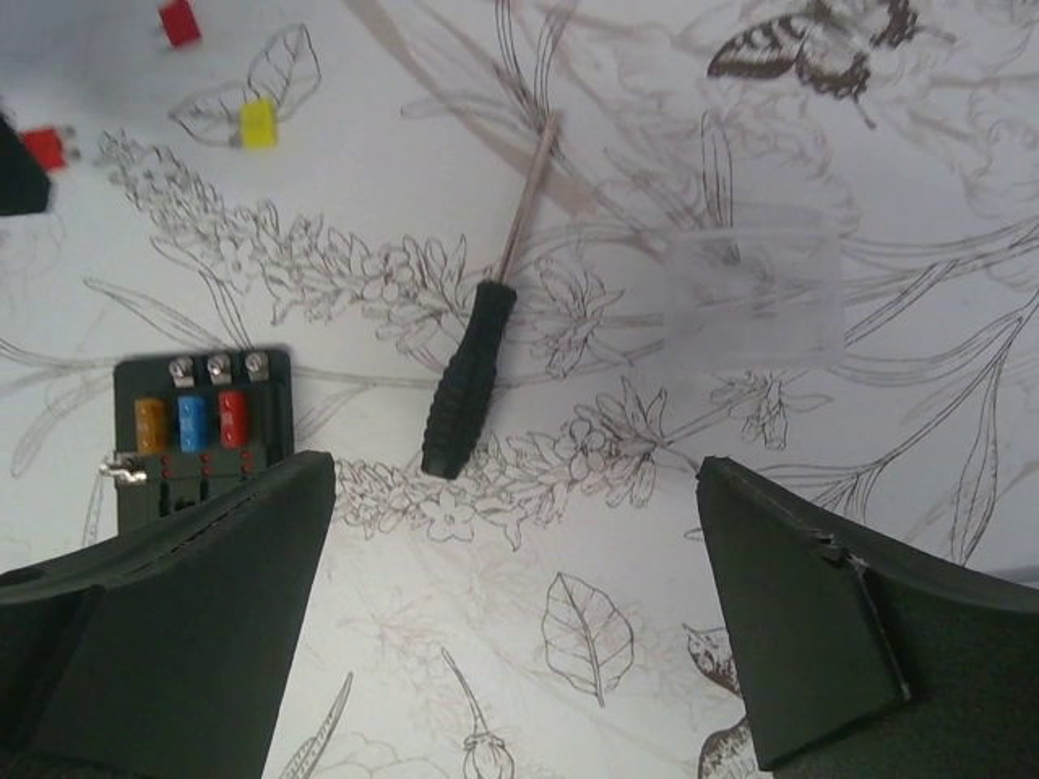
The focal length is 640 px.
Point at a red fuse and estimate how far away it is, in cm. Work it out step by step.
Position in the image: (232, 404)
Endpoints: (232, 391), (232, 447)
Size in pixels = 447 - 391 = 56 px
Physical size: about 1.9 cm
Depth = focal length * physical size / size in pixels = 640 * 1.9 / 56 = 21.7 cm
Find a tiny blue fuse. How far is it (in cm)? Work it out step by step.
Position in the image: (192, 421)
Endpoints: (194, 396), (194, 451)
Size in pixels = 451 - 396 = 55 px
Physical size: about 1.9 cm
Depth = focal length * physical size / size in pixels = 640 * 1.9 / 55 = 22.1 cm
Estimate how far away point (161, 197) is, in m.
0.258
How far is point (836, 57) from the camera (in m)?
0.243
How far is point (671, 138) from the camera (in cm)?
24.6
